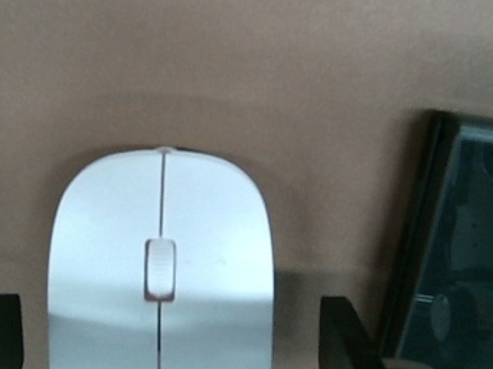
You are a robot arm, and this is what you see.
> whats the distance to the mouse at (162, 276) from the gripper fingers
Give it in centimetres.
4.2 cm
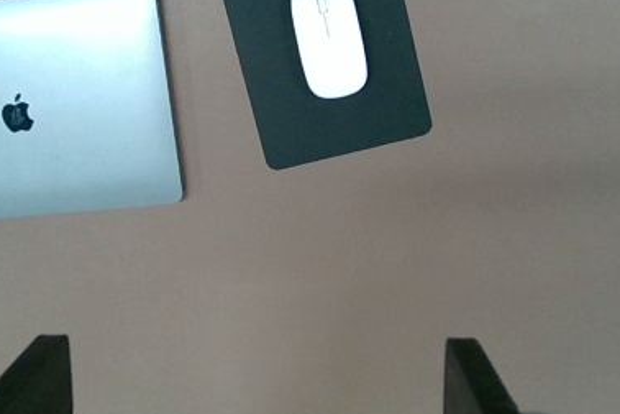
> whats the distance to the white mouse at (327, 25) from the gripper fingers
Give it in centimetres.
43.8 cm
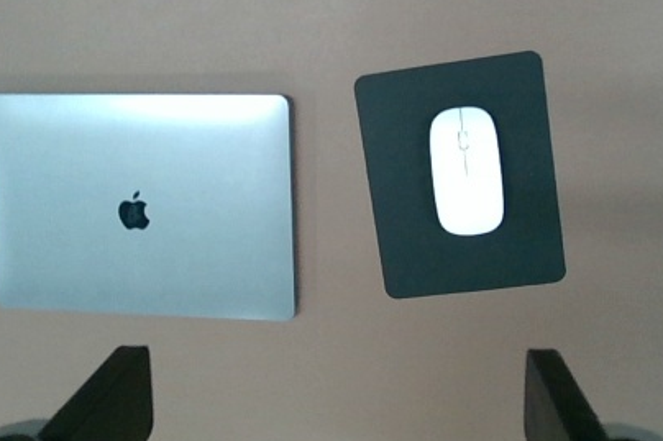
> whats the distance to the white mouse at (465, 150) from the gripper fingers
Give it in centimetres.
38.7 cm
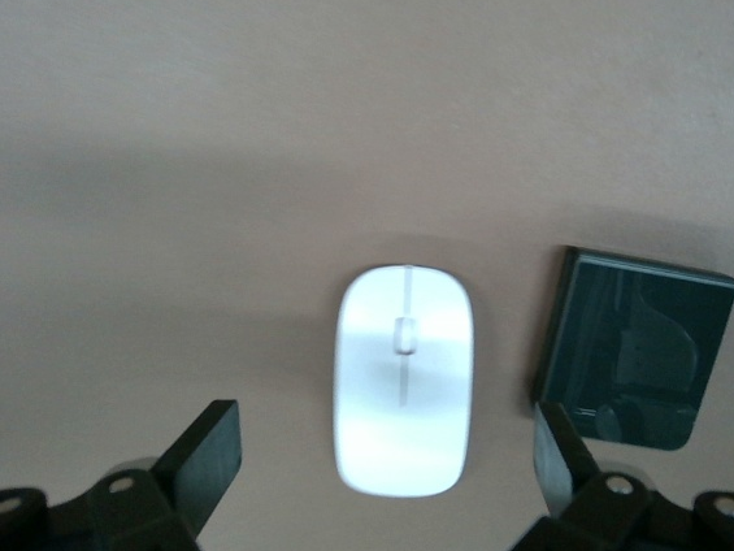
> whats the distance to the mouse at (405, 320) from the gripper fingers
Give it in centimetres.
5.3 cm
